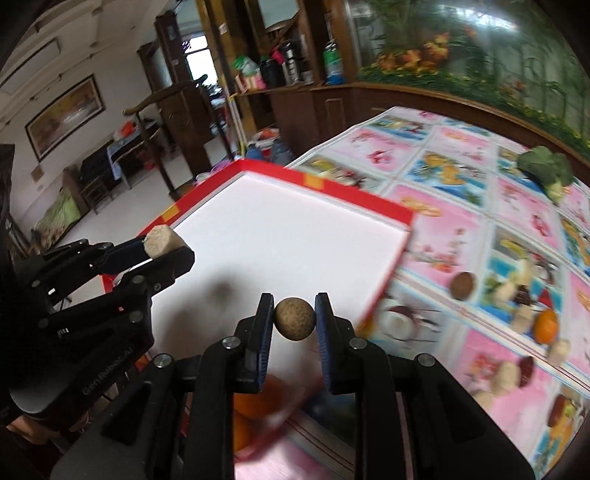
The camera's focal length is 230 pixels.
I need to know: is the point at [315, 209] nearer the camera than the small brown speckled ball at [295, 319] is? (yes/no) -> no
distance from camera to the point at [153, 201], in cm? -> 222cm
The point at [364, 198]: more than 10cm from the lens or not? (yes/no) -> yes
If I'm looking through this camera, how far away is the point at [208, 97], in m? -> 0.94m
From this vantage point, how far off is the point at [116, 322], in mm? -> 70mm
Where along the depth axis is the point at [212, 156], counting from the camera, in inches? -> 107in
